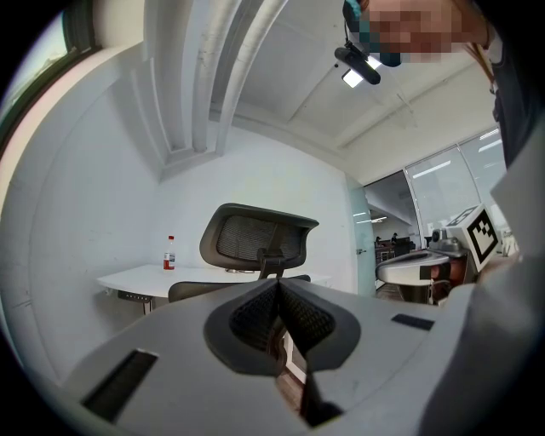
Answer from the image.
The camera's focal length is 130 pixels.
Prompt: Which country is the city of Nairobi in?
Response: Nairobi is in Kenya.

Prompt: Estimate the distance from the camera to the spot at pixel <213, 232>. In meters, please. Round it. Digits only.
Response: 0.3

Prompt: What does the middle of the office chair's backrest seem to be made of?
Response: It seems to be made of dark mesh.

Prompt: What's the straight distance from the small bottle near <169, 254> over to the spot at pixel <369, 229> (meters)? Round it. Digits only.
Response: 2.9

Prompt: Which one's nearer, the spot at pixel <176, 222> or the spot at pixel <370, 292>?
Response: spot at pixel <176, 222>

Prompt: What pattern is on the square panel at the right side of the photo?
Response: It has a black and white blocky pattern, like a printed square marker.

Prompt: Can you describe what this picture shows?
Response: A wide-angle view of a white-walled office with a dark chair by a white desk, a bottle on the desk, pipes along the ceiling, a glass partition, and part of a person at the upper right.

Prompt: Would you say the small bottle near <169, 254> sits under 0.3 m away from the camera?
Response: Nope

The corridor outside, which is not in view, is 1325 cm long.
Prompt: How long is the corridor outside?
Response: The corridor outside is 1325 cm long.

